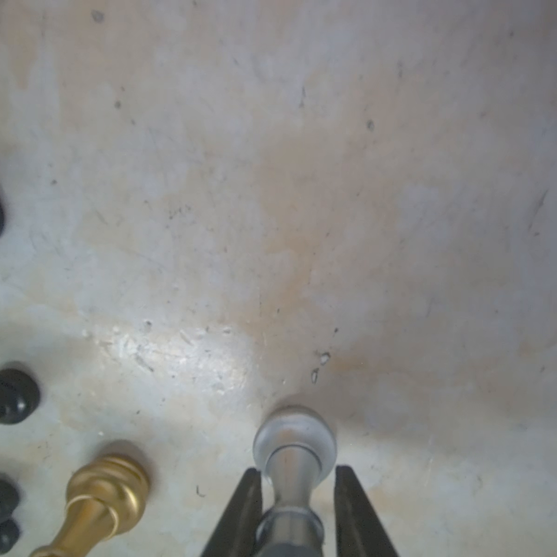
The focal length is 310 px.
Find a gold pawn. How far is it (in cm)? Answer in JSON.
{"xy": [108, 488], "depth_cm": 11.3}
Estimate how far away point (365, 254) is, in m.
0.10
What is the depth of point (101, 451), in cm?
12.4
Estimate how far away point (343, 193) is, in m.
0.10
